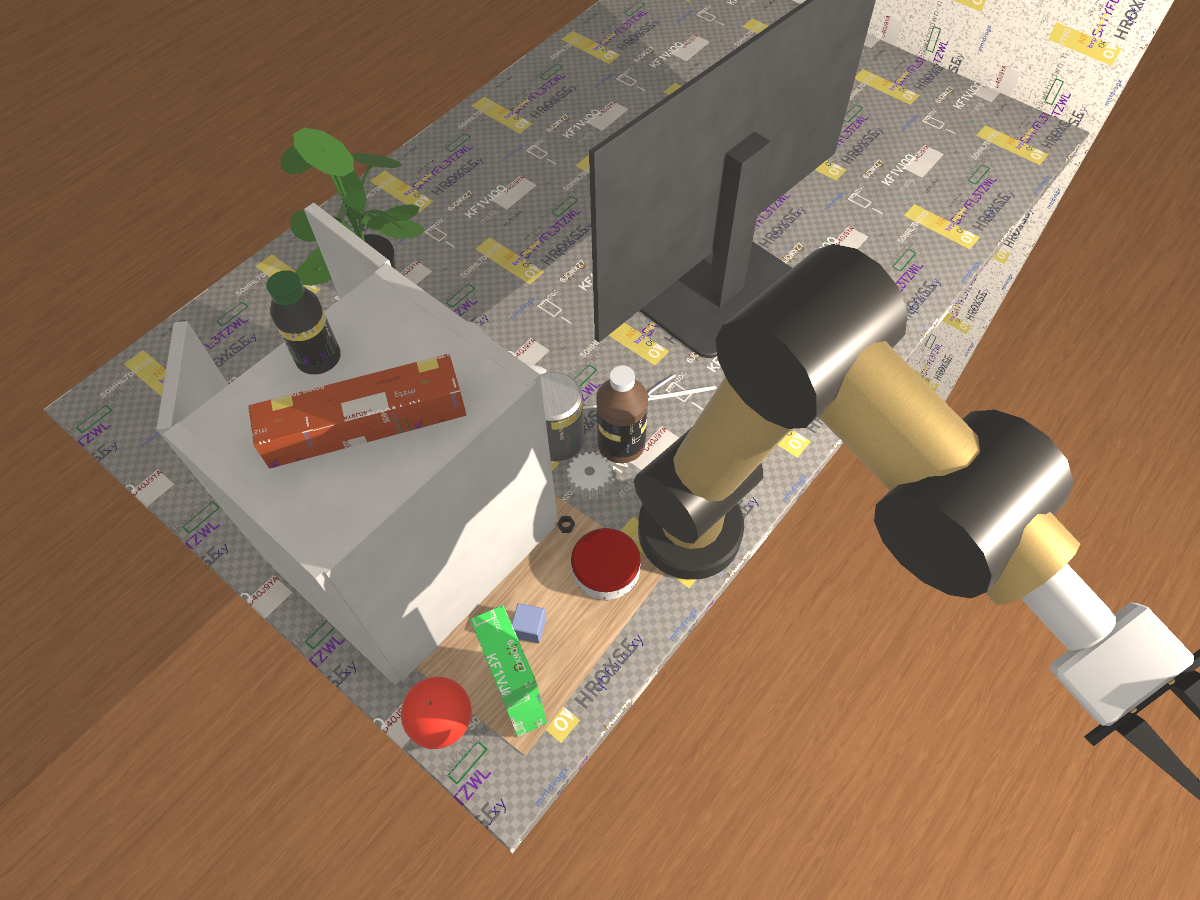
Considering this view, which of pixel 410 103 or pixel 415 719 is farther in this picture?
pixel 410 103

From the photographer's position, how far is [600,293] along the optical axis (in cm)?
108.4

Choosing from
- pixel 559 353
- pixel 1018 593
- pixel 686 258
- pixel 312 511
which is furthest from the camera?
pixel 559 353

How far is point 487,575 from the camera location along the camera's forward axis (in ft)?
3.477

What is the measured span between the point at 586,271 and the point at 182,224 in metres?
1.778

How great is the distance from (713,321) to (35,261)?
2204 mm

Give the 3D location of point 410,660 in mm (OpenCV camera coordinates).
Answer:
(-218, 243, 1027)

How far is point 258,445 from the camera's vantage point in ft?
2.586

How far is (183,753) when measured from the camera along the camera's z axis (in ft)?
6.038

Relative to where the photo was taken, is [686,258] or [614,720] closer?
[614,720]

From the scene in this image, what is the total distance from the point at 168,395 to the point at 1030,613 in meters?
1.808

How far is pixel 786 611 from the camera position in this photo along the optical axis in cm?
197.9

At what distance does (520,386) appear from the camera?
2.842 ft

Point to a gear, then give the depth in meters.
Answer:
(596, 474), 1.159 meters

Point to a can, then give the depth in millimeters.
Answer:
[605,563], 1080 millimeters

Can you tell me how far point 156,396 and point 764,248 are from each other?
0.925 metres

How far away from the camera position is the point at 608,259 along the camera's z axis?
104.8 cm

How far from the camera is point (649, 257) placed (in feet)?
3.668

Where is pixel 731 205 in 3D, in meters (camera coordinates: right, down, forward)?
(0.170, -0.315, 1.149)
